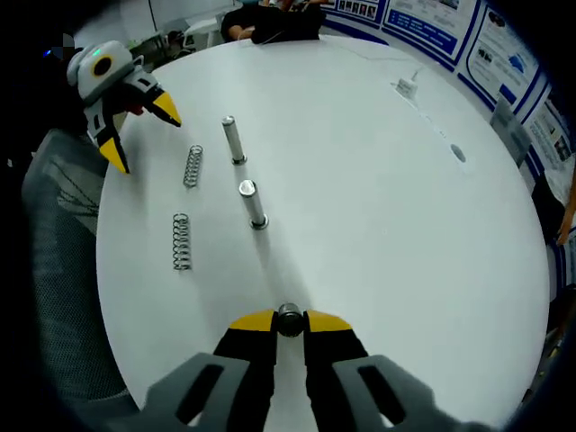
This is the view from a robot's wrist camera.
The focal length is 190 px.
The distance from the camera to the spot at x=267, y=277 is 15.1cm.
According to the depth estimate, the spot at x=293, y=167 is 19.2cm from the camera.
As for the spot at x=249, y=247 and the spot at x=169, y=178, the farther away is the spot at x=169, y=178.
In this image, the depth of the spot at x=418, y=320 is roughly 13.6cm.
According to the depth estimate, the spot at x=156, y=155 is 20.0cm from the camera.
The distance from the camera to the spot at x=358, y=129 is 22.1cm.
